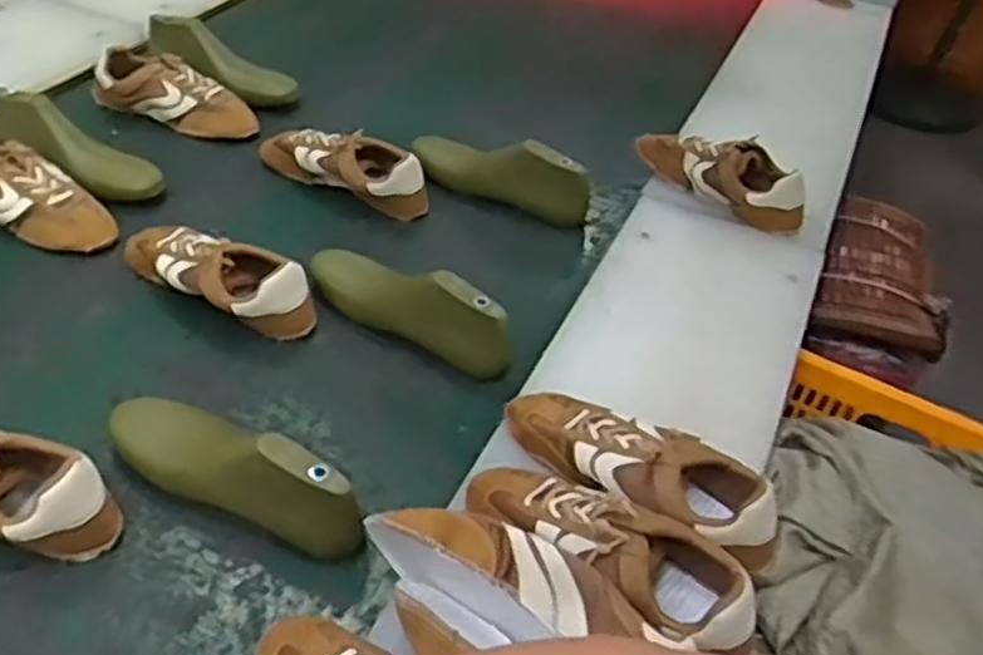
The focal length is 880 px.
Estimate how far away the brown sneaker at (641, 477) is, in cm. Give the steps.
Opposite edges: (509, 402), (775, 547)
Physical span across the view ≈ 26.8 cm
Span in the image = √((775 - 509)² + (547 - 402)²) = 303 px
Distance = focal length × physical span / span in the image = 880 × 26.8 / 303 = 77.8 cm
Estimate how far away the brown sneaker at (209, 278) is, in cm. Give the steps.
Opposite edges: (131, 236), (316, 325)
Physical span across the view ≈ 22.9 cm
Span in the image = √((316 - 131)² + (325 - 236)²) = 205 px
Distance = focal length × physical span / span in the image = 880 × 22.9 / 205 = 98.3 cm
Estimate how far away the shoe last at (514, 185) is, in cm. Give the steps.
Opposite edges: (412, 142), (590, 201)
Physical span across the view ≈ 25.6 cm
Span in the image = √((590 - 412)² + (201 - 142)²) = 188 px
Distance = focal length × physical span / span in the image = 880 × 25.6 / 188 = 119.8 cm
